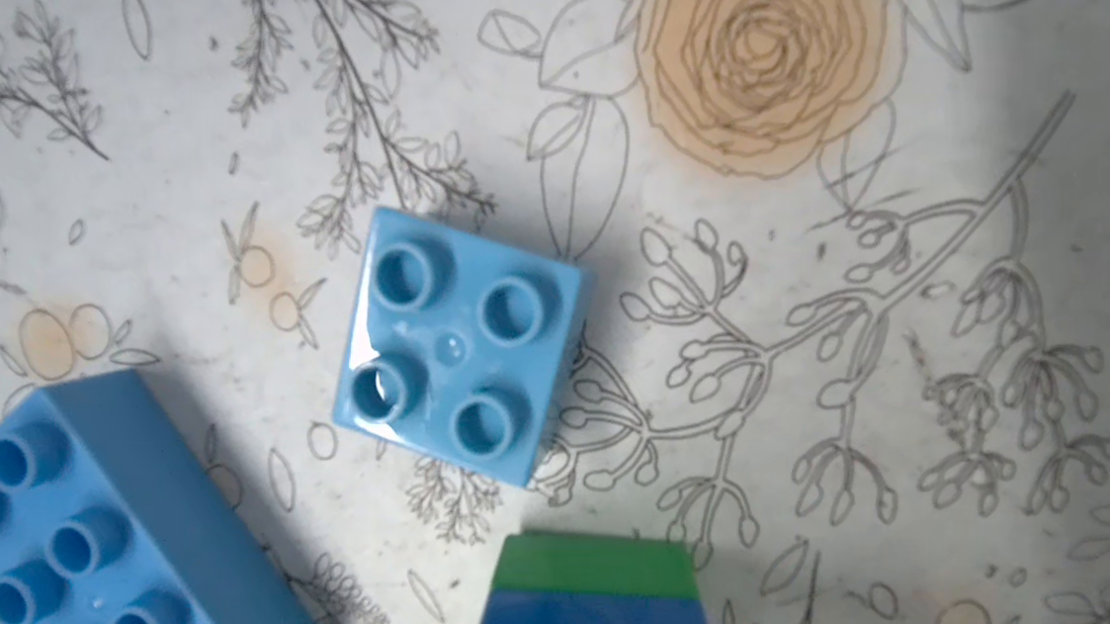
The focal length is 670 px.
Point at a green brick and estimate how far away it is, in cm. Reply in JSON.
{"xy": [553, 562], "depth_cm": 10.7}
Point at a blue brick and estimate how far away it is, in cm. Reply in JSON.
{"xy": [112, 550], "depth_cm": 10.8}
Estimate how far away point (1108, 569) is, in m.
0.11
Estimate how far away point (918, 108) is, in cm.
10.2
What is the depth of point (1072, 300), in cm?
10.4
